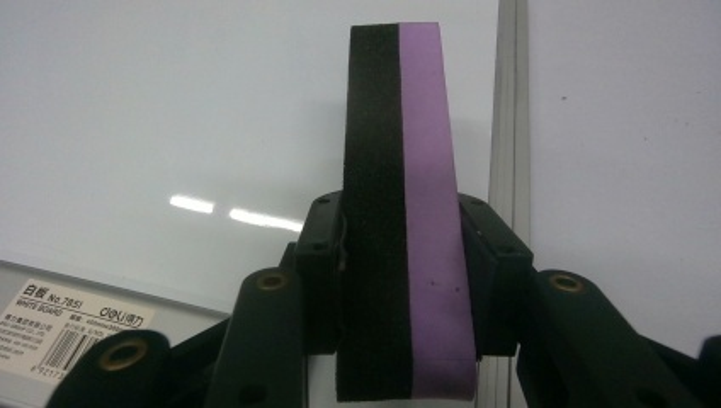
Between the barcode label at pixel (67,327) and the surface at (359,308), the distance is 123 millimetres.
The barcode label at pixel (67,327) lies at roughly 135 millimetres from the camera.
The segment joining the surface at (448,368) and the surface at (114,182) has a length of 176 millimetres.
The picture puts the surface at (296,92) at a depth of 202 millimetres.
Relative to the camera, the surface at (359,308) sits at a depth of 81 millimetres.
